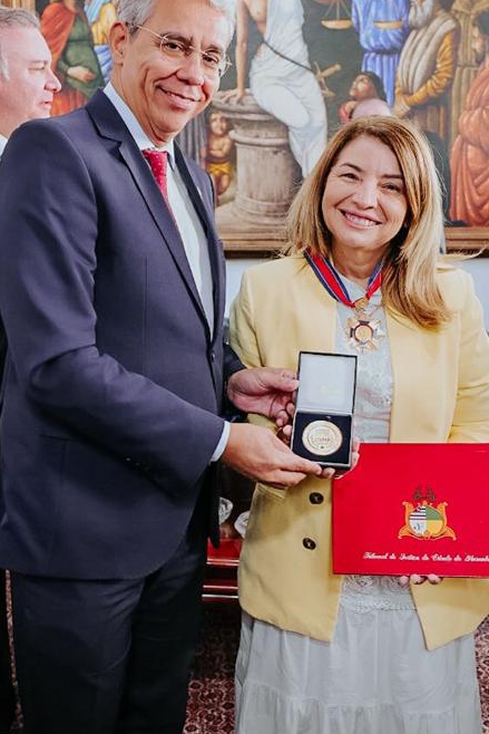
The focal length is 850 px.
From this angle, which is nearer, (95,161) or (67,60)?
(95,161)

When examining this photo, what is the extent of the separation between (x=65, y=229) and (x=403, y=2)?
4.16 m

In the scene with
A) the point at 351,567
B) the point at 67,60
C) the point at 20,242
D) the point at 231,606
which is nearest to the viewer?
the point at 20,242

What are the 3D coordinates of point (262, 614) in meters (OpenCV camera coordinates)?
(0.04, 0.50, 1.70)

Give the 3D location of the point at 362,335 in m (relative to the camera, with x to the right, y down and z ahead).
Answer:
(0.24, -0.06, 1.70)

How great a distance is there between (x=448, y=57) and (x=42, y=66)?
3.30 meters

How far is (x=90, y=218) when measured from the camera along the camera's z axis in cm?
136

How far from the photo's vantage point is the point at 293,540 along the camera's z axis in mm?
1691

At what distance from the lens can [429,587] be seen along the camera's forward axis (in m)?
1.68

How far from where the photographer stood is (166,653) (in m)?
1.70

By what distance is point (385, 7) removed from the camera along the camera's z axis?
16.0 ft

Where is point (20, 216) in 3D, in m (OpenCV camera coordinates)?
(-0.35, -0.23, 1.33)

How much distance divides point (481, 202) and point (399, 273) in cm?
364

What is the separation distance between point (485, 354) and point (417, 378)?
20 centimetres

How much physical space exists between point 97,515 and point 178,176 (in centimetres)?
69

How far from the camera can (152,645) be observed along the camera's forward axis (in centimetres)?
168

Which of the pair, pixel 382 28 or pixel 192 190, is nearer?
pixel 192 190

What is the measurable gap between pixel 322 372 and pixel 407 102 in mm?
3860

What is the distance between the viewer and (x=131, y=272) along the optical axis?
141cm

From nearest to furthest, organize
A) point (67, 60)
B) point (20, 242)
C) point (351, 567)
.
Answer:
point (20, 242)
point (351, 567)
point (67, 60)

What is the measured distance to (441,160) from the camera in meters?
5.04

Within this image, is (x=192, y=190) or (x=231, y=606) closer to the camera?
(x=192, y=190)

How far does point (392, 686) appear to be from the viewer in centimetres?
169
